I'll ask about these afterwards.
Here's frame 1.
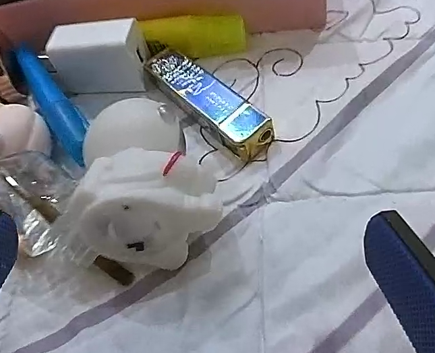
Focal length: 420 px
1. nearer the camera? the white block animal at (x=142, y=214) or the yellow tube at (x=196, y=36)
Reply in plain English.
Comparing how far the white block animal at (x=142, y=214) and the yellow tube at (x=196, y=36) are from the camera, the nearer is the white block animal.
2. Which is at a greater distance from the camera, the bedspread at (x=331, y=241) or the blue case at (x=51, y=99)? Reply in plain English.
Comparing the blue case at (x=51, y=99) and the bedspread at (x=331, y=241), the more distant object is the blue case.
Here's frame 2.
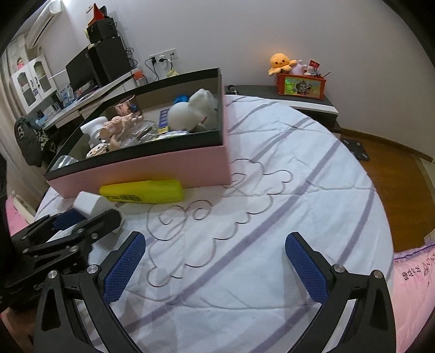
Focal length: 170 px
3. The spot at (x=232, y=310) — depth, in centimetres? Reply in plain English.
The depth of the spot at (x=232, y=310) is 9.0 centimeters.
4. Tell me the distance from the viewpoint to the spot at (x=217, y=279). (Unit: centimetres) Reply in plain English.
The estimated depth of the spot at (x=217, y=279) from the camera is 10.6 centimeters.
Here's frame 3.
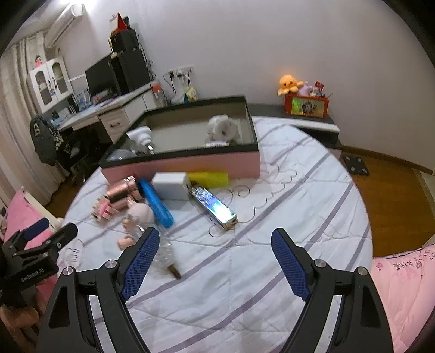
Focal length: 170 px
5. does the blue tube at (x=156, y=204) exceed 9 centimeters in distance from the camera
yes
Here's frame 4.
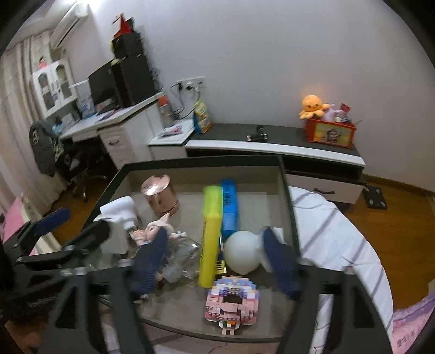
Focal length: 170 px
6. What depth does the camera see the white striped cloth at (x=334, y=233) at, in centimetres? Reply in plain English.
The photo places the white striped cloth at (x=334, y=233) at a depth of 17.9 centimeters.
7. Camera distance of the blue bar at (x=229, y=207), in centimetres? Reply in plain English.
The camera sees the blue bar at (x=229, y=207) at a depth of 22.7 centimeters.
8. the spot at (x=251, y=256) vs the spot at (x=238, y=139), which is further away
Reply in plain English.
Comparing how far the spot at (x=251, y=256) and the spot at (x=238, y=139) are from the camera, the farther is the spot at (x=238, y=139).
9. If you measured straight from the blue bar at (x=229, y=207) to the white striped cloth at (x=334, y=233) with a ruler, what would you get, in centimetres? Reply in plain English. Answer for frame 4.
The actual distance between the blue bar at (x=229, y=207) and the white striped cloth at (x=334, y=233) is close to 15.5 centimeters.
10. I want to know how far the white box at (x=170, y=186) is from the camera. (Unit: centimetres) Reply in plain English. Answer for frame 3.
The photo places the white box at (x=170, y=186) at a depth of 22.4 centimeters.
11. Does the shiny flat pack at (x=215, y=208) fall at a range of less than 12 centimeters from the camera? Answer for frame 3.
no
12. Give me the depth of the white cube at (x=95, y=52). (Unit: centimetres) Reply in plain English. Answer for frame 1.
The range from the camera to the white cube at (x=95, y=52) is 19.9 centimeters.
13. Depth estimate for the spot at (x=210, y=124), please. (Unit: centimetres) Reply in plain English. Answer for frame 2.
The z-distance from the camera to the spot at (x=210, y=124) is 19.0 centimeters.
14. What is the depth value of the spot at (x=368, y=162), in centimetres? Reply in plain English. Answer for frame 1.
From the lens, the spot at (x=368, y=162) is about 17.5 centimeters away.
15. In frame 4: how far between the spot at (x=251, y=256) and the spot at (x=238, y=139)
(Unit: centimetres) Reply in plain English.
As the crow flies, the spot at (x=251, y=256) to the spot at (x=238, y=139) is 95.1 centimeters.
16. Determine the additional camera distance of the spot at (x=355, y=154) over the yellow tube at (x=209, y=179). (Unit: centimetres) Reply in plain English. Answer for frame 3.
From the viewpoint, the spot at (x=355, y=154) is farther than the yellow tube at (x=209, y=179) by approximately 98.7 centimeters.
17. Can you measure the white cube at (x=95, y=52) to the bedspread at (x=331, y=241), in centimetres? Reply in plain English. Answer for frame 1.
The Euclidean distance from the white cube at (x=95, y=52) to the bedspread at (x=331, y=241) measures 14.5 centimeters.
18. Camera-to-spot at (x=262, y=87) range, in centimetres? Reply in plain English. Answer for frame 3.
The spot at (x=262, y=87) lies at roughly 113.9 centimeters from the camera.
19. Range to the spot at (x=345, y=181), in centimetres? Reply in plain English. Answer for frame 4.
The camera is separated from the spot at (x=345, y=181) by 79.7 centimeters.
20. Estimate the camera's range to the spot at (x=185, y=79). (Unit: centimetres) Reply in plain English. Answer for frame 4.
The z-distance from the camera to the spot at (x=185, y=79) is 108.1 centimeters.
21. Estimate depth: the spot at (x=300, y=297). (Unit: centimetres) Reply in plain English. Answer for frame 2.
From the lens, the spot at (x=300, y=297) is about 8.5 centimeters away.
